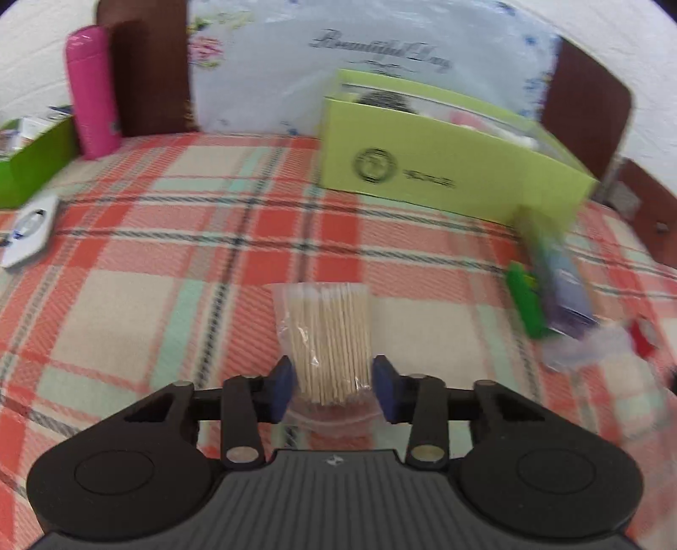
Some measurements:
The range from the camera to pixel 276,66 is 31.3 centimeters.
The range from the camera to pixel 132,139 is 35.0 centimeters.
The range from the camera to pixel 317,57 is 30.8 centimeters.
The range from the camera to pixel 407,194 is 27.8 centimeters.
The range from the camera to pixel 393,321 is 19.6 centimeters.
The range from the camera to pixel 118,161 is 29.9 centimeters.
